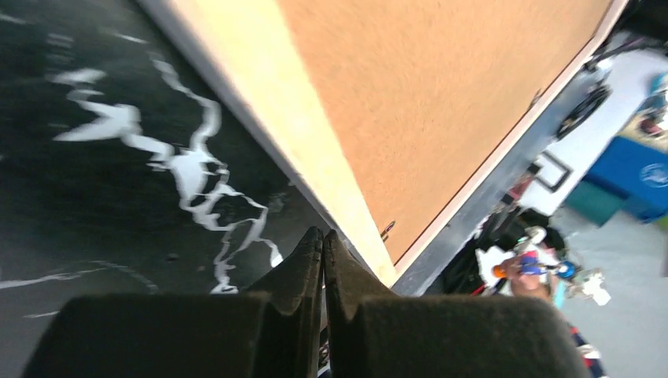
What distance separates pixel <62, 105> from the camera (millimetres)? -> 61
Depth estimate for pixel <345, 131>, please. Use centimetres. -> 12.7
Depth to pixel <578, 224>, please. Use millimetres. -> 2371
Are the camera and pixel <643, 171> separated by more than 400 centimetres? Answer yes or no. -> No
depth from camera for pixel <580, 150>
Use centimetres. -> 233.7
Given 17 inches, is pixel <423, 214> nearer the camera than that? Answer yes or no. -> Yes
